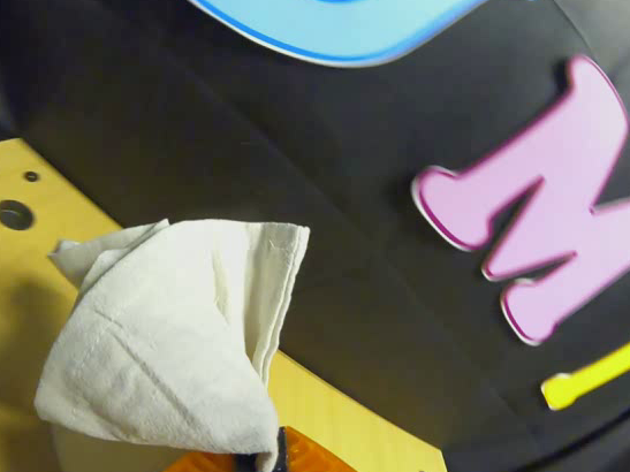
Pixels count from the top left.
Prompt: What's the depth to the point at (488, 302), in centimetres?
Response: I'd say 39.5 centimetres.

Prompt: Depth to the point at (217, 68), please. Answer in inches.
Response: Close to 12.2 inches.

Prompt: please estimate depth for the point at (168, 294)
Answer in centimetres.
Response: Around 13.4 centimetres.

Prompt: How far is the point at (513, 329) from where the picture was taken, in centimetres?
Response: It's about 41.2 centimetres away.

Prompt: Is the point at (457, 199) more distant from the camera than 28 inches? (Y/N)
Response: N.

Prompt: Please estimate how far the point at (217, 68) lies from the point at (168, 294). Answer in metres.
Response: Approximately 0.276 metres.

